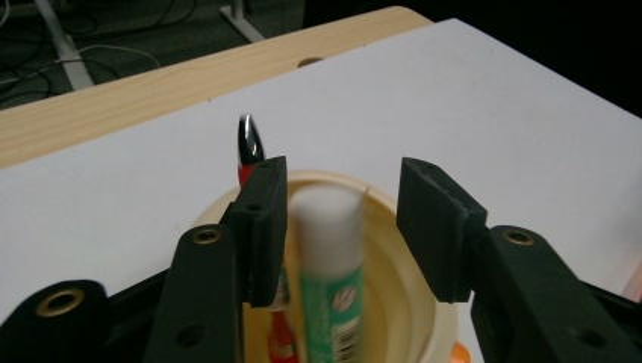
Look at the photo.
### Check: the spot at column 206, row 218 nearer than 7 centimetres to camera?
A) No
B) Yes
A

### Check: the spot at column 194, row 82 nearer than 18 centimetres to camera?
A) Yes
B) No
B

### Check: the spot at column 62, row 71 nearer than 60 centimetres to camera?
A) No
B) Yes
A

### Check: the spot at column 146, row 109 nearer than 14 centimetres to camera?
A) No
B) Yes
A

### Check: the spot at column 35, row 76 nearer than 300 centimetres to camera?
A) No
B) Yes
B

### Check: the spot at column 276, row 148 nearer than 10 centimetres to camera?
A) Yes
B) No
B

